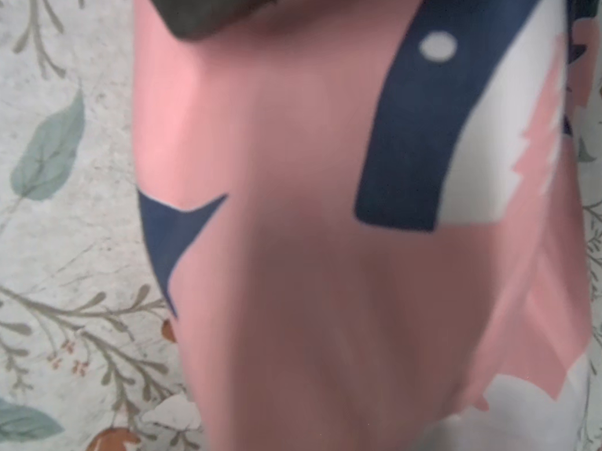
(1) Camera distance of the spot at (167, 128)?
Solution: 9.1 cm
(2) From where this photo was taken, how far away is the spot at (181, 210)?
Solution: 9.0 cm
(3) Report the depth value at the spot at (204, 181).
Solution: 8.9 cm
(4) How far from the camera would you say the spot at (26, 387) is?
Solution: 10.7 cm
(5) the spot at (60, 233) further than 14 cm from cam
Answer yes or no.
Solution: no
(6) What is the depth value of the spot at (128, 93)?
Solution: 10.9 cm
